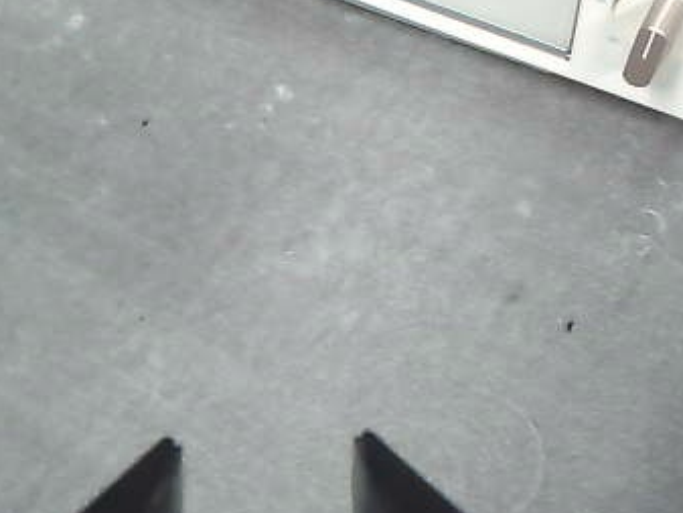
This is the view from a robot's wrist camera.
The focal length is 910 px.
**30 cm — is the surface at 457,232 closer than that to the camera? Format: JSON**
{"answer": false}

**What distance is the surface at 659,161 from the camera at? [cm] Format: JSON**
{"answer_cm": 39.8}

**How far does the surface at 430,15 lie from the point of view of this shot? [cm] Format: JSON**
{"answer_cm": 40.6}

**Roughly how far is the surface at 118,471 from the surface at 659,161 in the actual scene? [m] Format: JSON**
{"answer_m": 0.257}

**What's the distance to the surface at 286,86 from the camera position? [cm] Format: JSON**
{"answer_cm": 43.5}

